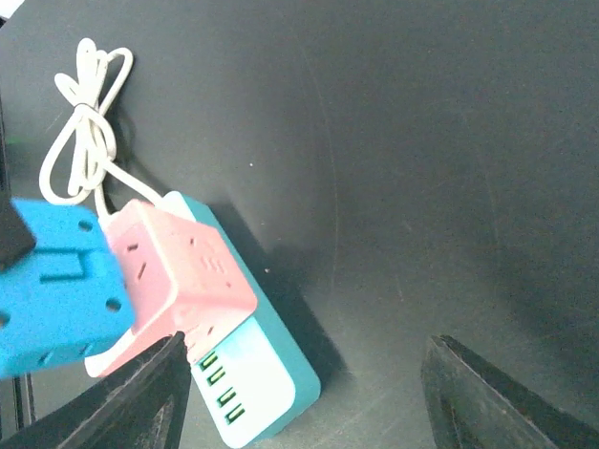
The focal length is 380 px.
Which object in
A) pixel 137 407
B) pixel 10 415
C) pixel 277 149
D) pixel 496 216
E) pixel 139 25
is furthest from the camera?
pixel 139 25

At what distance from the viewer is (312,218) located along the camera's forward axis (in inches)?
9.18

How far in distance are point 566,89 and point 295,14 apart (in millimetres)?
194

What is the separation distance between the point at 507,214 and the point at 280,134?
0.152m

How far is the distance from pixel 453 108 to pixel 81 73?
35.2cm

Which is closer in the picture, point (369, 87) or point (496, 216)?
point (496, 216)

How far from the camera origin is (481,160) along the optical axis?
0.197m

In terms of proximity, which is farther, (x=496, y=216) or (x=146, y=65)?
(x=146, y=65)

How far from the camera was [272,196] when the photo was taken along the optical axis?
0.252 m

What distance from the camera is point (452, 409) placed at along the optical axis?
0.084 metres

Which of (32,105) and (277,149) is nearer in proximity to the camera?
(277,149)

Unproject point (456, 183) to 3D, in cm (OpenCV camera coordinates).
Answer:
(8.4, -2.2, 20.0)

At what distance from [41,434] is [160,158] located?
0.286 meters

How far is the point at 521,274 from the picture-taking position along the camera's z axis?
17.6cm

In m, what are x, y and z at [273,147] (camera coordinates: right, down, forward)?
(-0.018, -0.054, 0.262)

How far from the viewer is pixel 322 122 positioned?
9.80 inches

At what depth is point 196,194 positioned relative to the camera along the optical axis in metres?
0.284

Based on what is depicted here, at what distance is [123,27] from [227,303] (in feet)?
1.236

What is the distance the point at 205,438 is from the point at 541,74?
28.1 cm

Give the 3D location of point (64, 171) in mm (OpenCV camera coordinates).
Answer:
(-242, -55, 378)

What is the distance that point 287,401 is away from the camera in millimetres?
176

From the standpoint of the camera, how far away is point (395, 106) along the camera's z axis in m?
0.228

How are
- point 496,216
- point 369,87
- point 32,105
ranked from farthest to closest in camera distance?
point 32,105, point 369,87, point 496,216
